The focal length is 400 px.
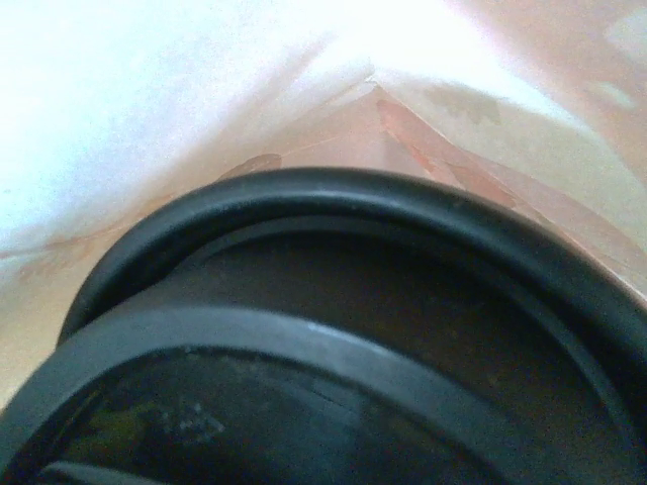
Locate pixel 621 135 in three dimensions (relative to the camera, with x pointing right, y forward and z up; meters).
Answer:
(0.114, 0.152, 0.040)

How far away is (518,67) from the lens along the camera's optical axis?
0.160 meters

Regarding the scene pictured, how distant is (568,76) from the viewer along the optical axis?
0.156 meters

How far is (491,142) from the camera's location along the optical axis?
0.526ft

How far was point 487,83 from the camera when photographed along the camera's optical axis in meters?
0.161

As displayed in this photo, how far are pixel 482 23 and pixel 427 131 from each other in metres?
0.051

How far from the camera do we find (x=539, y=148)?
156mm

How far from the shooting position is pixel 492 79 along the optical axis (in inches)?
6.33

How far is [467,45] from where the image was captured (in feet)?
0.537

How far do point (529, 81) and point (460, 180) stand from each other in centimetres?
4.8

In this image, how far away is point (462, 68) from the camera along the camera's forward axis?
6.41 inches

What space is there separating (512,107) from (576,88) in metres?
0.025

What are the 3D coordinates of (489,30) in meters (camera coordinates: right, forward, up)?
(0.068, 0.164, 0.087)

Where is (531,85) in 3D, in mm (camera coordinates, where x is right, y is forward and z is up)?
(82, 158, 62)

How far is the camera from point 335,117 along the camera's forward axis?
0.574 ft

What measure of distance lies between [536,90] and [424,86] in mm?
44
